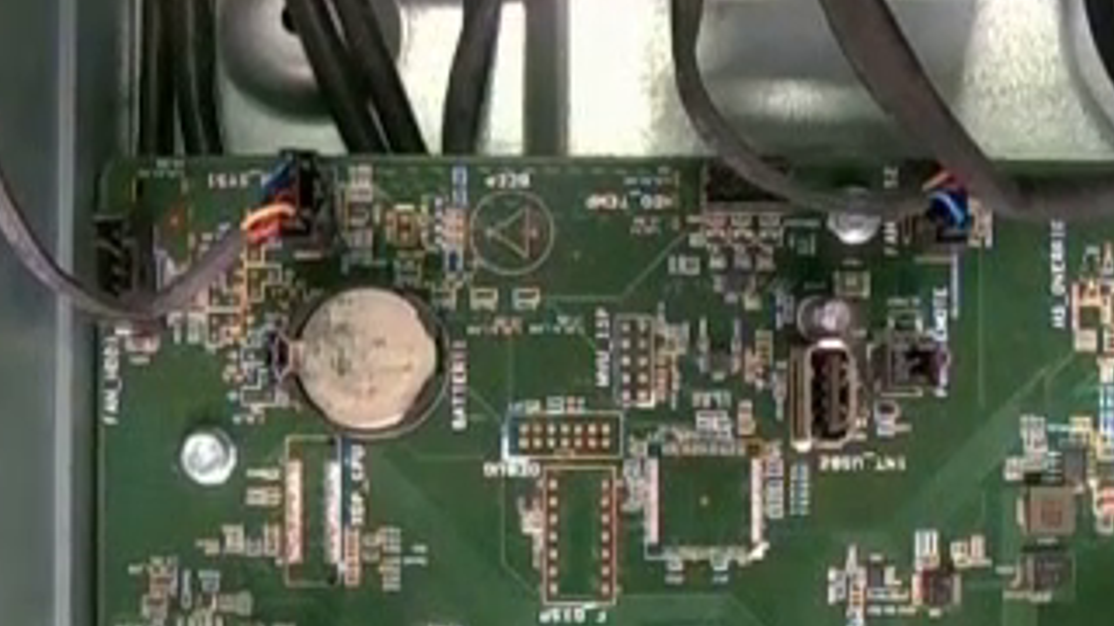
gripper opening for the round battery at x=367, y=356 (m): 0.02
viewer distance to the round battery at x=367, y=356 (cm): 20
